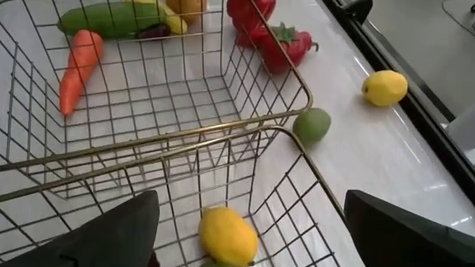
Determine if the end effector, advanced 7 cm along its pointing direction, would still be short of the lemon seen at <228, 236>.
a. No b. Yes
b
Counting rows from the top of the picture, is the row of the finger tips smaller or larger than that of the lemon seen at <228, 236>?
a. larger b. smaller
b
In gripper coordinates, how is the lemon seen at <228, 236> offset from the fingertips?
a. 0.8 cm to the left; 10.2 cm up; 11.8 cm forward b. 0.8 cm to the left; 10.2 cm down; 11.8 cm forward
b
